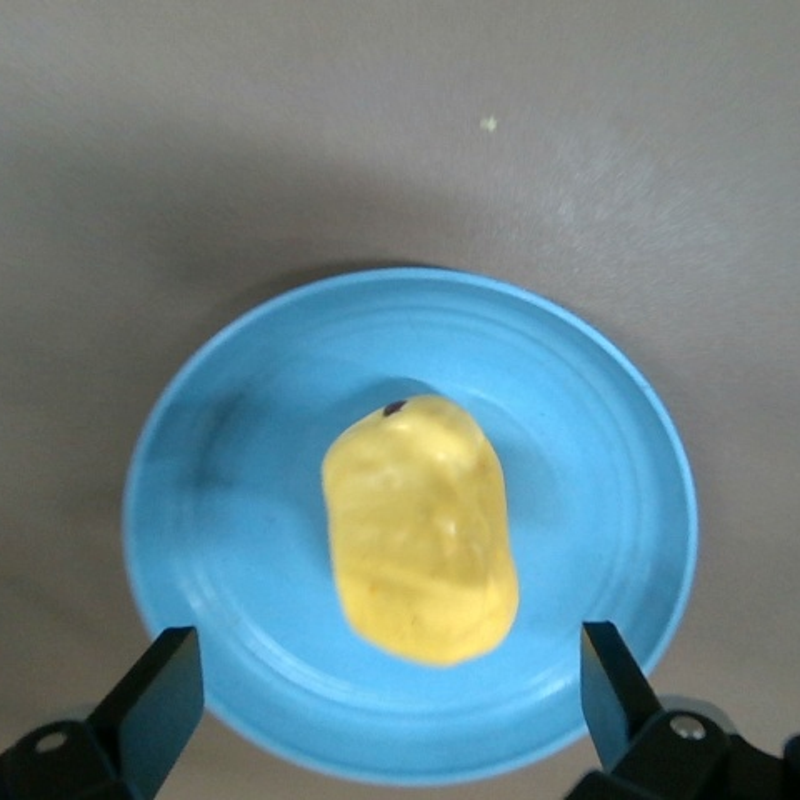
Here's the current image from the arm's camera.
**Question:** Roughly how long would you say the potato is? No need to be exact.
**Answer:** Roughly 0.08 m.

